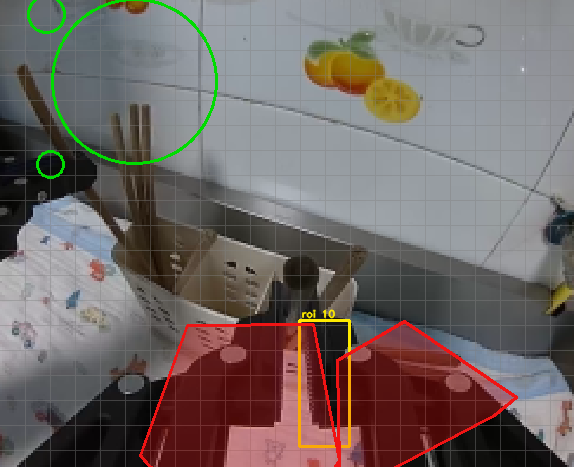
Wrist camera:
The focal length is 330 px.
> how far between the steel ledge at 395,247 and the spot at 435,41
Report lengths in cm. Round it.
21
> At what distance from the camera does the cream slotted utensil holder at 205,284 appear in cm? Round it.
30
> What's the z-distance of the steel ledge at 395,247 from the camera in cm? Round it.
33
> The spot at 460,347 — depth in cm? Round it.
36
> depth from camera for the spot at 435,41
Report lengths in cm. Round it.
19
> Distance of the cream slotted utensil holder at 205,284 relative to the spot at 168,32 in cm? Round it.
24
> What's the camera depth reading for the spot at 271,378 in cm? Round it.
7
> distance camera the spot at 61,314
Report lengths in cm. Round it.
33
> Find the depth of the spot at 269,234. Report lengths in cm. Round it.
35
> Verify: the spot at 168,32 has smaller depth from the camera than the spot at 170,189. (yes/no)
Yes.
